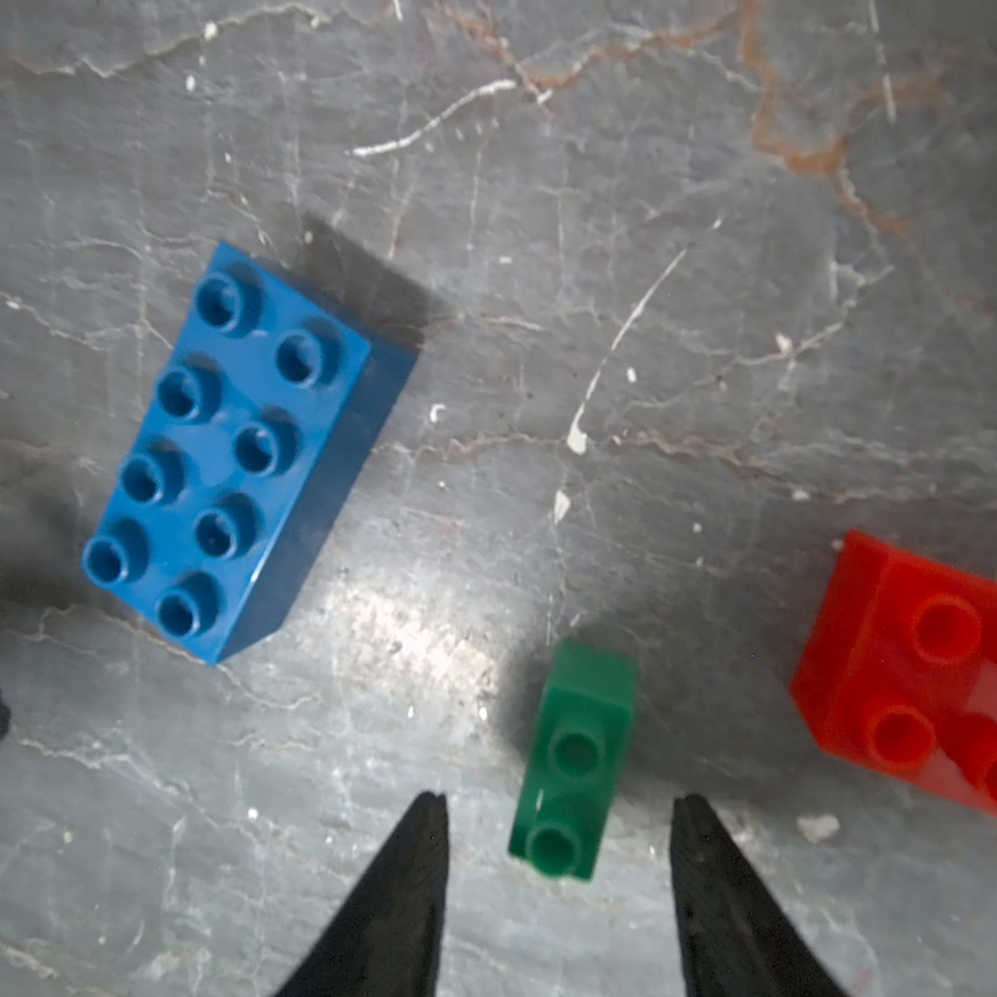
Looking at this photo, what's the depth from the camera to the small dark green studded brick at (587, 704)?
~9.1 cm

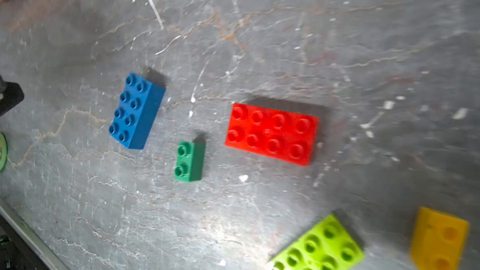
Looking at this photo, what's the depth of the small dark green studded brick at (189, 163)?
~18.7 cm

